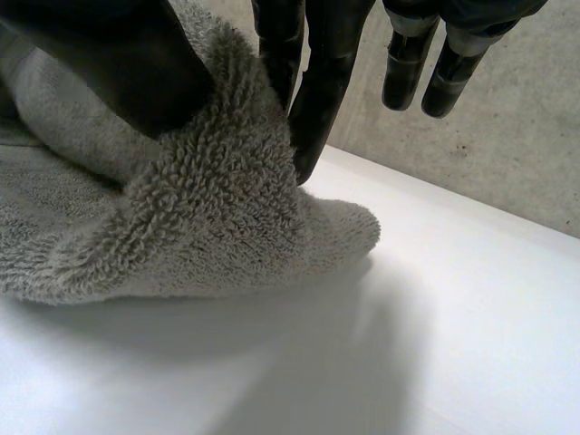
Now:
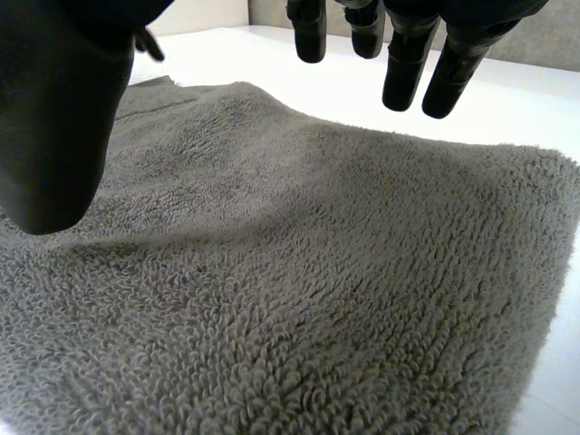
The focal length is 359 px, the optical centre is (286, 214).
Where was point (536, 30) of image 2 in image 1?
[374, 137]
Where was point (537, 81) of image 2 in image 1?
[372, 171]
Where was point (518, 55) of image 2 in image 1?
[362, 152]
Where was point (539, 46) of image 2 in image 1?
[375, 148]
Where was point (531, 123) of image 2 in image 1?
[362, 197]
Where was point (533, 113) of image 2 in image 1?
[364, 191]
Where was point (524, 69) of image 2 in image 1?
[365, 162]
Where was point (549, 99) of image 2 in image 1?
[377, 184]
